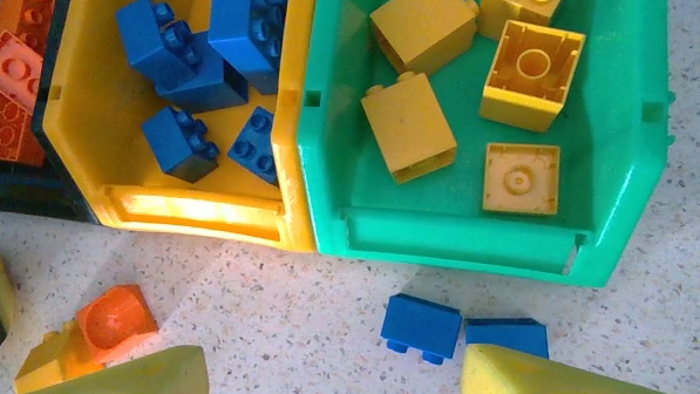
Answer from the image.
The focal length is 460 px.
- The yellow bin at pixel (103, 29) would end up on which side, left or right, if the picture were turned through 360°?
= left
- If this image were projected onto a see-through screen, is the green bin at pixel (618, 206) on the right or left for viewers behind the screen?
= left
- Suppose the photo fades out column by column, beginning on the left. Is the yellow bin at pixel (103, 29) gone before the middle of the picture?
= yes
